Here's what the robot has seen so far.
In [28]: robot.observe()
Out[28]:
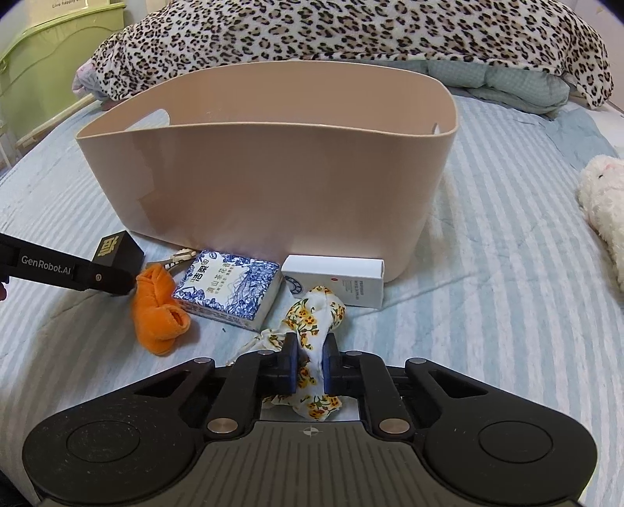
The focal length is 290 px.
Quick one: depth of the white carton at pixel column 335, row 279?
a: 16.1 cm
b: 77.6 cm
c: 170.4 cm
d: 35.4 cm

a: 16.1 cm

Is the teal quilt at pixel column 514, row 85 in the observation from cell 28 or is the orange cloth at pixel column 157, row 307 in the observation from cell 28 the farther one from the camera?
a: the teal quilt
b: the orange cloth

a: the teal quilt

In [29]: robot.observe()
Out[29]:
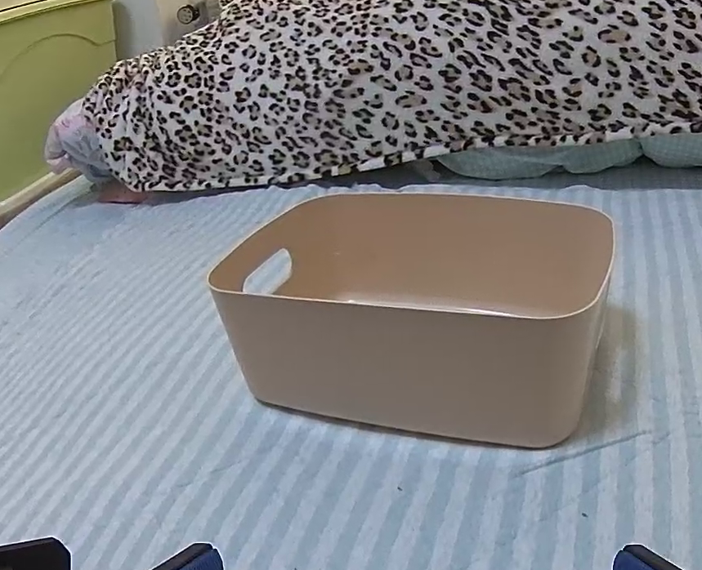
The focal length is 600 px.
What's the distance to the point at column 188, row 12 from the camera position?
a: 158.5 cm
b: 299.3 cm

a: 158.5 cm

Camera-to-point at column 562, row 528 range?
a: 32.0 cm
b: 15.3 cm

a: 32.0 cm

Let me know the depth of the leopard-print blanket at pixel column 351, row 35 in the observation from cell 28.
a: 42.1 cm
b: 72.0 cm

a: 42.1 cm

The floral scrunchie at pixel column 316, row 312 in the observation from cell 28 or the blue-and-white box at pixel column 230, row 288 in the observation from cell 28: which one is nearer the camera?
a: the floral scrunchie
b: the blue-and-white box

a: the floral scrunchie

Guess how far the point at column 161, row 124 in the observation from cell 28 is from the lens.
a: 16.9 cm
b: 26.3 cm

b: 26.3 cm

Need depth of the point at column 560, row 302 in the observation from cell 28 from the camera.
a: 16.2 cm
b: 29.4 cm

a: 16.2 cm

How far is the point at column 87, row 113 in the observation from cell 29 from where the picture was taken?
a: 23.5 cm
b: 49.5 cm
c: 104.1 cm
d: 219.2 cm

c: 104.1 cm

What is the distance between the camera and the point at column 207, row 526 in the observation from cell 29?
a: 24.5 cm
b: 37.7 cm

b: 37.7 cm

